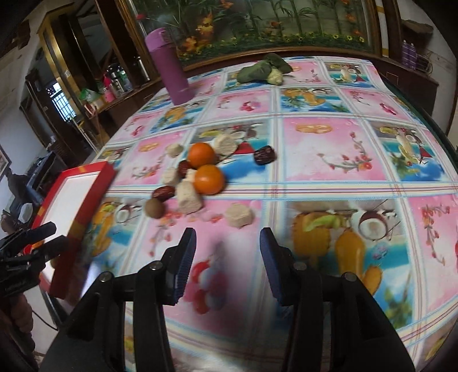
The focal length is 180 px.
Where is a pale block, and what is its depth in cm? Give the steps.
Location: (239, 215)
Endpoints: (225, 210), (253, 221)
Size in pixels = √((253 - 225)² + (221 - 210)²) = 30 px
Actual size ≈ 2.6 cm
Distance = focal length · actual size / size in pixels = 180 · 2.6 / 30 = 15.6 cm
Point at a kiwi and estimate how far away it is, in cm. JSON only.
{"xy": [155, 208], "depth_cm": 17.9}
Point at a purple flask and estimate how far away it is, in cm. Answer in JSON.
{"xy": [169, 69], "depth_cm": 34.4}
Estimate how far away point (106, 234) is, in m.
0.19
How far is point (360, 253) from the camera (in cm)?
10.4
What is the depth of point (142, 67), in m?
1.18
